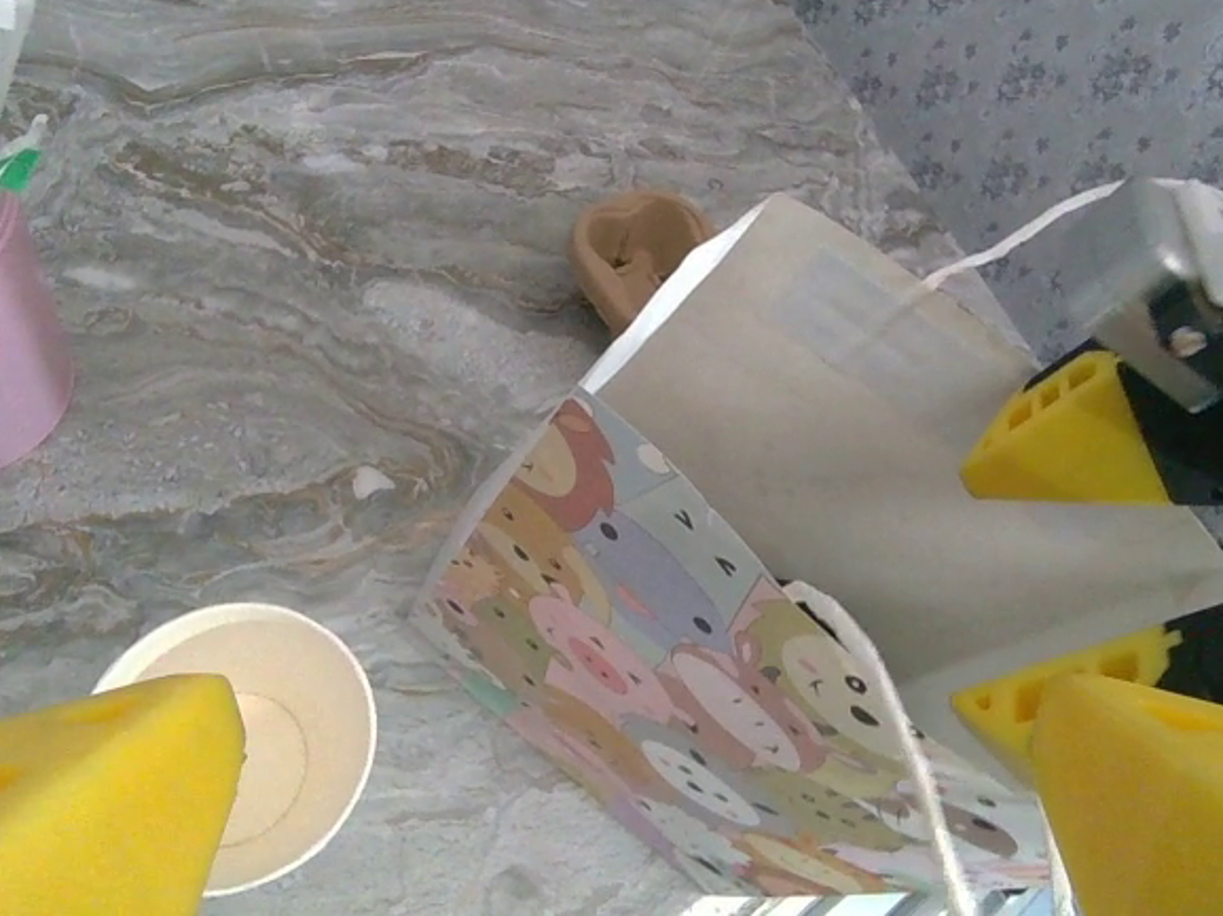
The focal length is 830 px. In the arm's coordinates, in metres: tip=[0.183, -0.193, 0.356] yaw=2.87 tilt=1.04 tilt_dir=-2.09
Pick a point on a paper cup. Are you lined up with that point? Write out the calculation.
Paper cup: pixel (305, 699)
Going straight down, the gripper lands at: (331, 859)
Gap right in the image ≈ -0.026 m
Gap up in the image ≈ 0.056 m
Image right, in the arm's axes = (cos(yaw), sin(yaw)) = (cos(2.87), sin(2.87)) = (-0.963, 0.268)
Image up, in the arm's axes = (-sin(yaw), cos(yaw)) = (-0.268, -0.963)
Move = gap right × image right + gap up × image up = -0.026 × (-0.963, 0.268) + 0.056 × (-0.268, -0.963) = (0.010, -0.061) m
Goal = tip + move = (0.183, -0.193) + (0.010, -0.061) = (0.193, -0.254) m
Length of the move = √(0.010² + (-0.061)²) = 0.062 m
Lined up (within 0.02 m)? 0.062 ≥ 0.02, so no
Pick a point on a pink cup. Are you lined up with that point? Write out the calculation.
Pink cup: pixel (5, 367)
Going straight down, the gripper lands at: (331, 859)
Gap right in the image ≈ -0.167 m
Gap up in the image ≈ 0.167 m
Image right, in the arm's axes = (cos(yaw), sin(yaw)) = (cos(2.87), sin(2.87)) = (-0.963, 0.268)
Image up, in the arm's axes = (-sin(yaw), cos(yaw)) = (-0.268, -0.963)
Move = gap right × image right + gap up × image up = -0.167 × (-0.963, 0.268) + 0.167 × (-0.268, -0.963) = (0.116, -0.206) m
Goal = tip + move = (0.183, -0.193) + (0.116, -0.206) = (0.299, -0.399) m
Length of the move = √(0.116² + (-0.206)²) = 0.236 m
Lined up (within 0.02 m)? 0.236 ≥ 0.02, so no
